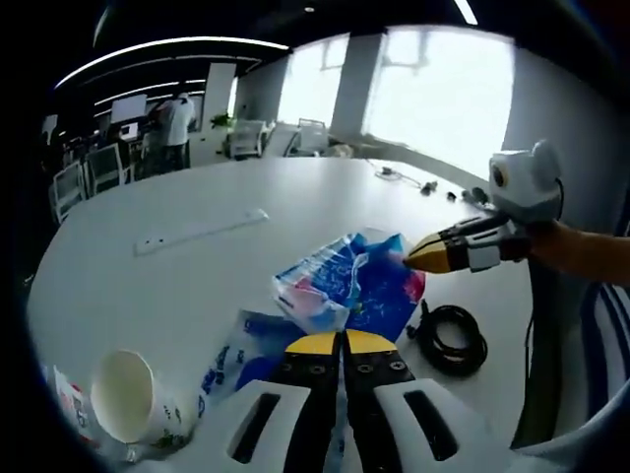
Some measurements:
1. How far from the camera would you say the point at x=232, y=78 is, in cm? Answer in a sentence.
The depth of the point at x=232, y=78 is 353.9 cm.
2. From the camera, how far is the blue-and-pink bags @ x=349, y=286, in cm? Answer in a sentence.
The camera is separated from the blue-and-pink bags @ x=349, y=286 by 15.9 cm.
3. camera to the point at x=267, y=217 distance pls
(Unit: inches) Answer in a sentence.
In this image, the depth of the point at x=267, y=217 is roughly 17.1 in.
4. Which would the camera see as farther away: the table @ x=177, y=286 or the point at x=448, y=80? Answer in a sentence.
Between the table @ x=177, y=286 and the point at x=448, y=80, the object deeper in the scene is the point at x=448, y=80.
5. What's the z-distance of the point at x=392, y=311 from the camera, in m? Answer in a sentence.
From where the picture was taken, the point at x=392, y=311 is about 0.158 m away.
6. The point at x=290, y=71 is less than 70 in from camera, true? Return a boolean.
False
